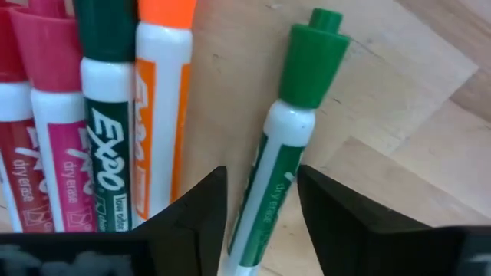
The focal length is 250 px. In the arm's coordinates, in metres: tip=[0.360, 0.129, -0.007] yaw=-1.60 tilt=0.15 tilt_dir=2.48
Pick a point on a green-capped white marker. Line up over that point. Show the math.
Green-capped white marker: at (280, 146)
Going straight down, the gripper lands at: (268, 179)
Error right in the picture ≈ 0.003 m
Error up in the picture ≈ 0.022 m
Picture right, in the arm's axes = (cos(yaw), sin(yaw)) = (cos(-1.60), sin(-1.60)) = (-0.029, -1.000)
Picture up, in the arm's axes = (-sin(yaw), cos(yaw)) = (1.000, -0.029)
Move = error right × picture right + error up × picture up = 0.003 × (-0.029, -1.000) + 0.022 × (1.000, -0.029) = (0.022, -0.004) m
Goal = tip + move = (0.360, 0.129) + (0.022, -0.004) = (0.382, 0.125) m
Distance to move = √(0.022² + (-0.004)²) = 0.022 m
Lined up already (within 0.02 m)? 0.022 ≥ 0.02, so no
